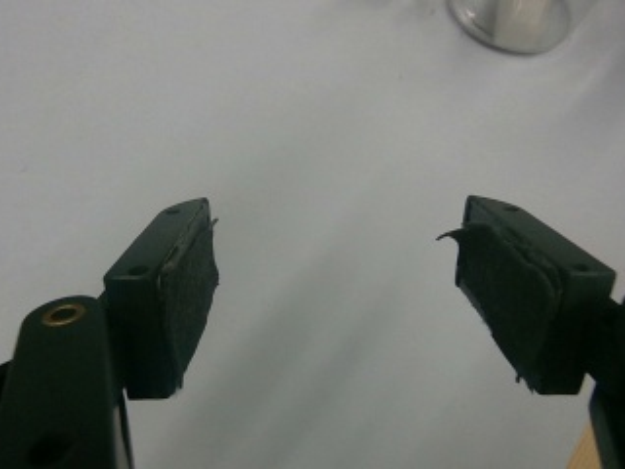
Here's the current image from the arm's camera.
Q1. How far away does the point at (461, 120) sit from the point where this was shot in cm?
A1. Roughly 22.8 centimetres from the viewpoint.

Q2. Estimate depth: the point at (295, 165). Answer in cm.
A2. Roughly 21.1 centimetres.

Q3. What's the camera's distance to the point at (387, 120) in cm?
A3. About 22.5 centimetres from the camera.

